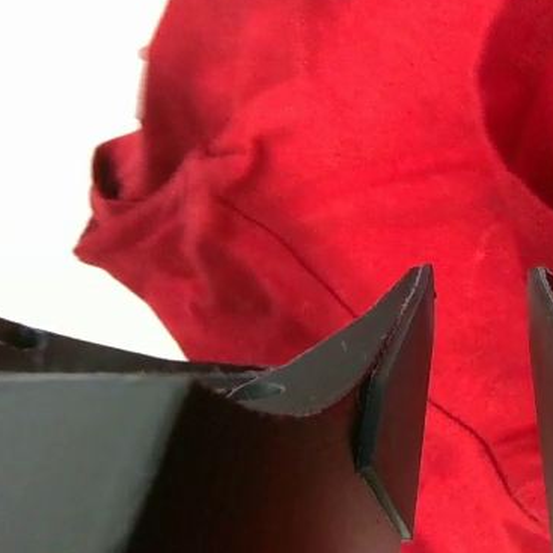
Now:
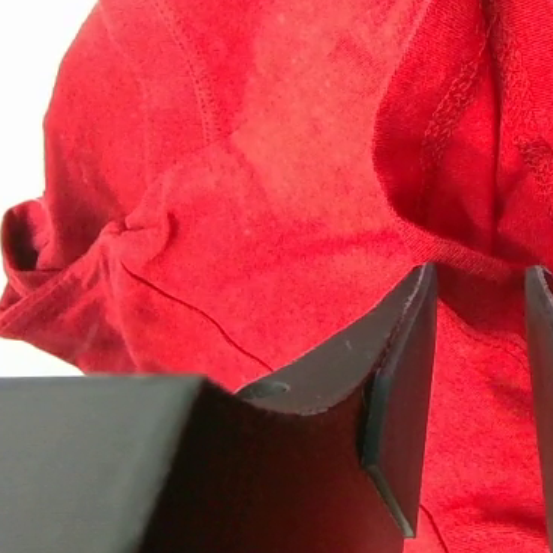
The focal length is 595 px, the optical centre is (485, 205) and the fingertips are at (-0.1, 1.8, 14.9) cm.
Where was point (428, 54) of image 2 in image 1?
out of view
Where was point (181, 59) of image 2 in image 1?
out of view
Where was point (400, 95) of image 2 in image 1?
[499, 30]
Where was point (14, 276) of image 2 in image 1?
[99, 204]
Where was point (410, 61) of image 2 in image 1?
out of view
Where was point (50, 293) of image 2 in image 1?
[131, 220]
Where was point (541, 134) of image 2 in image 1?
out of view
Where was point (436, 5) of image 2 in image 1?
out of view
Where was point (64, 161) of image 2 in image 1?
[159, 90]
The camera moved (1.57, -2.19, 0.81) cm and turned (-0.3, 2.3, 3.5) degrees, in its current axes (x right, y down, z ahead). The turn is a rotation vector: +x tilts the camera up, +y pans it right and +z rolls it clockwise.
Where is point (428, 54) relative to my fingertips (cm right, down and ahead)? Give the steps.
Match in image 1: out of view, so can't triangulate
Depth by eye ≈ 14.0 cm
Right of the camera = (x − centre x) × depth ÷ focal length = (428 − 485) × 14.0 ÷ 595 = -1.3 cm
Down from the camera = (y − centre y) × depth ÷ focal length = (54 − 205) × 14.0 ÷ 595 = -3.6 cm
Offset = (right, down, depth) − fingertips = (-1.3, -3.6, 14.0) − (-0.1, 1.8, 14.9) = (-1.2, -5.4, -0.9) cm
Between the fingers? no
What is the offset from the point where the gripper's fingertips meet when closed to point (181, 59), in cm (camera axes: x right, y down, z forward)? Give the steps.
Match in image 1: out of view, so can't triangulate
Depth by eye ≈ 18.1 cm
Right of the camera = (x − centre x) × depth ÷ focal length = (181 − 485) × 18.1 ÷ 595 = -9.2 cm
Down from the camera = (y − centre y) × depth ÷ focal length = (59 − 205) × 18.1 ÷ 595 = -4.4 cm
Offset = (right, down, depth) − fingertips = (-9.2, -4.4, 18.1) − (-0.1, 1.8, 14.9) = (-9.1, -6.2, 3.2) cm
Between the fingers? no
